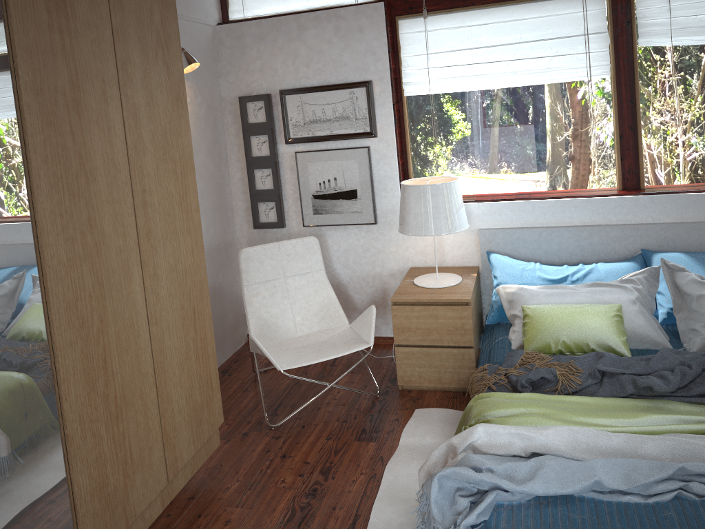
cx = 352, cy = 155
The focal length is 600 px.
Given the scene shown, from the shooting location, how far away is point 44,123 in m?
1.79

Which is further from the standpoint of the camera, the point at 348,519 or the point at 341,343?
the point at 341,343

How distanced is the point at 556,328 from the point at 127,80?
2.17m

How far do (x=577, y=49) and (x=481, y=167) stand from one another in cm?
90

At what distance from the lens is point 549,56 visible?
3.58 m

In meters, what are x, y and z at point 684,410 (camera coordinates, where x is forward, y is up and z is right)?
(2.16, -0.92, 1.19)

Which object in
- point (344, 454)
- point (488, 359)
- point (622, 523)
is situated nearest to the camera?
point (622, 523)

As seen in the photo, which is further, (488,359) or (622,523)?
(488,359)

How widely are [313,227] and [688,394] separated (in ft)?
7.73

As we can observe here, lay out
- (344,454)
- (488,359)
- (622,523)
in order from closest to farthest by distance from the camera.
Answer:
1. (622,523)
2. (344,454)
3. (488,359)

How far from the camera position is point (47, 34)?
182 centimetres

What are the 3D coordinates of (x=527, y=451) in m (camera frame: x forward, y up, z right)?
(2.01, -0.99, 0.59)

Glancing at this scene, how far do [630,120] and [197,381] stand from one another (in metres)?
2.74

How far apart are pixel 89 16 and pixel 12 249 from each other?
2.63ft

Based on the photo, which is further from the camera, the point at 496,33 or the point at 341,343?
the point at 496,33

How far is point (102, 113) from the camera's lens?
80.2 inches

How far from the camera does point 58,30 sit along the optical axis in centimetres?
186

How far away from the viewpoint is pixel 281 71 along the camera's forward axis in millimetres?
3942

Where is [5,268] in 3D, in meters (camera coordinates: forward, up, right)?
(1.64, -0.31, -0.95)

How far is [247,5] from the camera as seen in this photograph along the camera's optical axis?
13.4 feet

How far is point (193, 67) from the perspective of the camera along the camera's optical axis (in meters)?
3.60

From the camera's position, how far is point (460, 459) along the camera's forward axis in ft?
6.46

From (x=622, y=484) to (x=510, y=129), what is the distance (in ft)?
7.31
